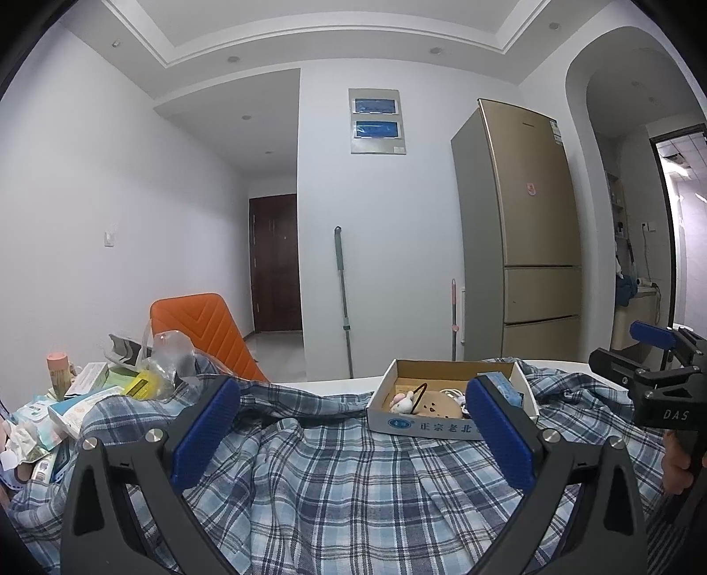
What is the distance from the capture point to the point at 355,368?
1.554 meters

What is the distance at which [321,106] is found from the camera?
1.397m

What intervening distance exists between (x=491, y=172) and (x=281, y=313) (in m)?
3.692

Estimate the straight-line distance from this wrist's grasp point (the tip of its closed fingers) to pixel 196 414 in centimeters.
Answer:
7.6

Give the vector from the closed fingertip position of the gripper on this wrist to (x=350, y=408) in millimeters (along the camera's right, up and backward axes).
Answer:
(-5, -133, -264)

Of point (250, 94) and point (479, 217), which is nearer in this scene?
point (479, 217)

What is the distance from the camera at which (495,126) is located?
0.944m

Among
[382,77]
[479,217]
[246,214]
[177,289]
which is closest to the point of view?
[479,217]

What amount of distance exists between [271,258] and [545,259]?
149.57 inches

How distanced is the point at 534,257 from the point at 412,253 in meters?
0.689

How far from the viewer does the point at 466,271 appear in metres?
1.484

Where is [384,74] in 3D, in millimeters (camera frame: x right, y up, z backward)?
(207, 1526, -1375)

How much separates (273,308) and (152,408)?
4106 millimetres

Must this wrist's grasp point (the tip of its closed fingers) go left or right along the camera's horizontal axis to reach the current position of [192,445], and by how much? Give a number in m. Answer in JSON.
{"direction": "left", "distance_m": 0.053}

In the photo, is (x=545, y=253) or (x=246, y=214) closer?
(x=545, y=253)

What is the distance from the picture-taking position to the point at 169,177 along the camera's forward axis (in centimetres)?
184.7

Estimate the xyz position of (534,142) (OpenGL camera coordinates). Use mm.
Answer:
(885, 766, -944)

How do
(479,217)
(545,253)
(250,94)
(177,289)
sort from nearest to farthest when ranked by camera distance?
1. (545,253)
2. (479,217)
3. (250,94)
4. (177,289)

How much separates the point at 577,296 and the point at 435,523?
1.390 meters

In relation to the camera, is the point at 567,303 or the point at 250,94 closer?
the point at 567,303

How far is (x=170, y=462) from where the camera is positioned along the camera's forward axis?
0.057 metres

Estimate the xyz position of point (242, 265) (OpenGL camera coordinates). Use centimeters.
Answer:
(-168.4, 50.3, -384.3)

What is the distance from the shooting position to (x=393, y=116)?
4.628 ft

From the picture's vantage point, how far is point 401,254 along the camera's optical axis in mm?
1504

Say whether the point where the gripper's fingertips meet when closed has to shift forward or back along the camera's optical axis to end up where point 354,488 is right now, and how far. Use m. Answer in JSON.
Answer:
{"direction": "forward", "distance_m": 0.111}

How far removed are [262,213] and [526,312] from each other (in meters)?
4.010

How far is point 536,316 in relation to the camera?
1.043 m
